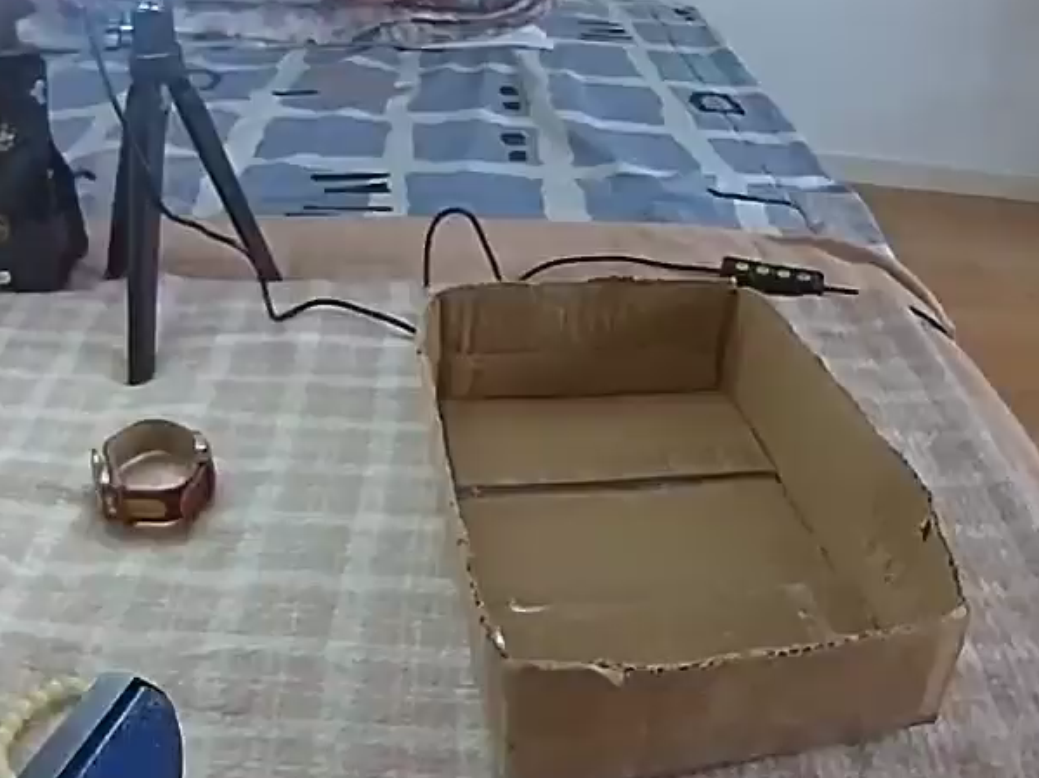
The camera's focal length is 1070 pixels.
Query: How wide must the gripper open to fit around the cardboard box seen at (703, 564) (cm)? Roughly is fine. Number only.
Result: 19
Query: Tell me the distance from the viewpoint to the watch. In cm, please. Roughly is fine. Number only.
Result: 46
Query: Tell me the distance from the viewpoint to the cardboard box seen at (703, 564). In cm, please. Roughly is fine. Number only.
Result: 44
